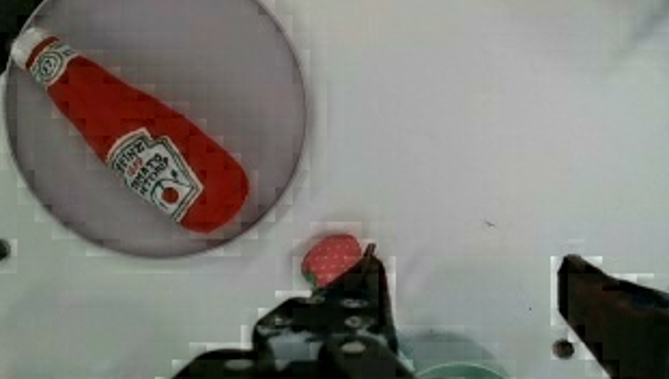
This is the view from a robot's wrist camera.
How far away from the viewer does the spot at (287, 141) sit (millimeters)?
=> about 507 mm
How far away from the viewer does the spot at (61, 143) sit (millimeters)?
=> about 513 mm
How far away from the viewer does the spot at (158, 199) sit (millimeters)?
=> about 461 mm
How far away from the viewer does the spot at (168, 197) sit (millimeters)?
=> about 460 mm
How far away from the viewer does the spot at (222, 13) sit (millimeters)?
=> about 503 mm
